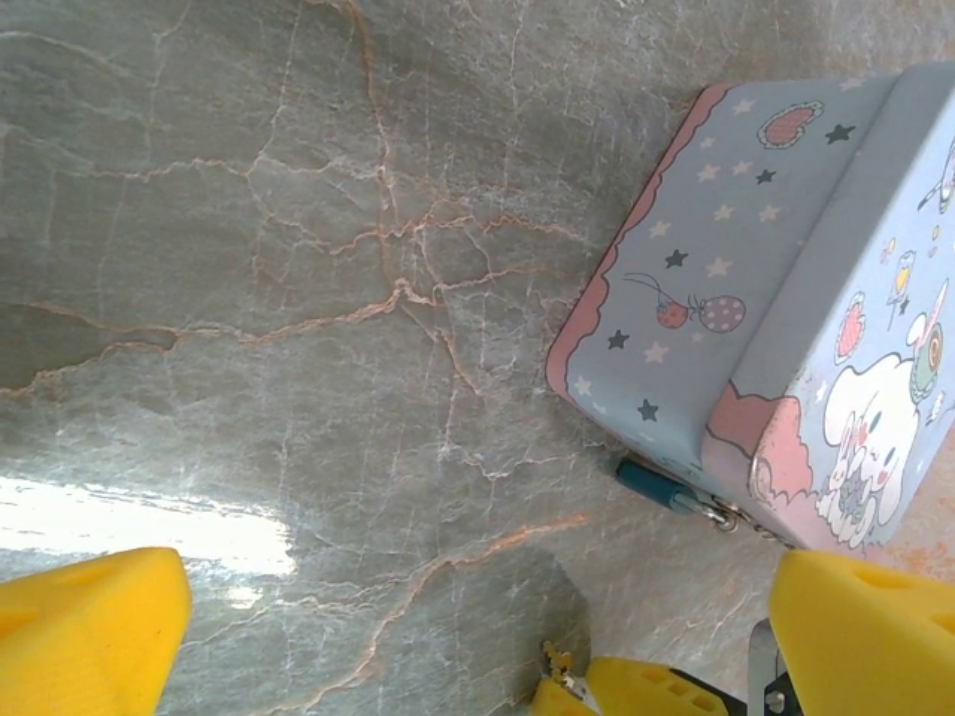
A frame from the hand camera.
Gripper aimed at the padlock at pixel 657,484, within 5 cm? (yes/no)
no
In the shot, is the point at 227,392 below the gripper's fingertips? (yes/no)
no
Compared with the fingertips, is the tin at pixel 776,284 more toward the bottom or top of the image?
top
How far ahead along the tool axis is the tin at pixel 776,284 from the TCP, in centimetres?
7.8
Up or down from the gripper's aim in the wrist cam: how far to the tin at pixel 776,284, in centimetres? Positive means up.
2.3
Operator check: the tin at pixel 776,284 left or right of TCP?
right
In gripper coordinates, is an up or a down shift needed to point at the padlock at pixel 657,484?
down
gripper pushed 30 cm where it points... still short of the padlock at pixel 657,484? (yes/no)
no
